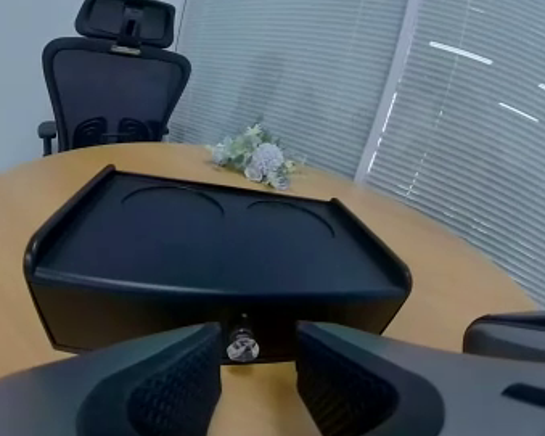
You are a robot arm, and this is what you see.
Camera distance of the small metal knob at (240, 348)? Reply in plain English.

The camera is 12.8cm from the small metal knob at (240, 348).

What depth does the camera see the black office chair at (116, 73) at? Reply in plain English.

Roughly 65.3cm.

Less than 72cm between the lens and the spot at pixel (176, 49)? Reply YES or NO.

NO.

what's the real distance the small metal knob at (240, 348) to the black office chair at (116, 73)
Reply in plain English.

Just about 92.2cm.

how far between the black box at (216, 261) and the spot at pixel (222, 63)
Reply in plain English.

Looks like 111.9cm.

